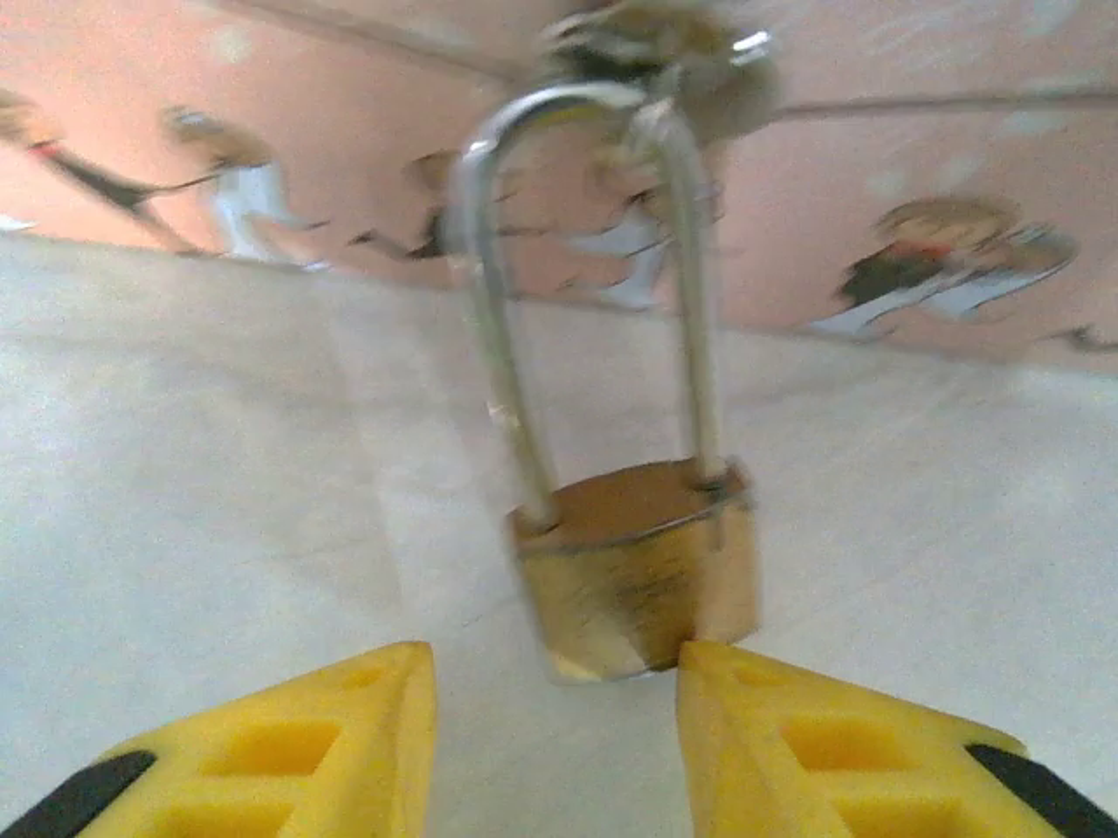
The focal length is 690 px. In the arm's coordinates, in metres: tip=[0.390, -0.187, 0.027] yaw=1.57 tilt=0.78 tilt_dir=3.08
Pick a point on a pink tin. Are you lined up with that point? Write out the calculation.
Pink tin: pixel (350, 157)
Where the gripper would land if lowered straight down: (554, 680)
Gap right in the image ≈ -0.027 m
Gap up in the image ≈ 0.063 m
Image right, in the arm's axes = (cos(yaw), sin(yaw)) = (cos(1.57), sin(1.57)) = (0.001, 1.000)
Image up, in the arm's axes = (-sin(yaw), cos(yaw)) = (-1.000, 0.001)
Move = gap right × image right + gap up × image up = -0.027 × (0.001, 1.000) + 0.063 × (-1.000, 0.001) = (-0.063, -0.027) m
Goal = tip + move = (0.390, -0.187) + (-0.063, -0.027) = (0.327, -0.214) m
Distance to move = √((-0.063)² + (-0.027)²) = 0.069 m
Lined up (within 0.02 m)? 0.069 ≥ 0.02, so no
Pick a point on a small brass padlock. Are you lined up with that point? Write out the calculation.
Small brass padlock: pixel (638, 568)
Where the gripper would land if lowered straight down: (554, 680)
Gap right in the image ≈ 0.009 m
Gap up in the image ≈ 0.013 m
Image right, in the arm's axes = (cos(yaw), sin(yaw)) = (cos(1.57), sin(1.57)) = (0.001, 1.000)
Image up, in the arm's axes = (-sin(yaw), cos(yaw)) = (-1.000, 0.001)
Move = gap right × image right + gap up × image up = 0.009 × (0.001, 1.000) + 0.013 × (-1.000, 0.001) = (-0.013, 0.009) m
Goal = tip + move = (0.390, -0.187) + (-0.013, 0.009) = (0.377, -0.178) m
Distance to move = √((-0.013)² + 0.009²) = 0.016 m
Lined up (within 0.02 m)? 0.016 < 0.02, so yes
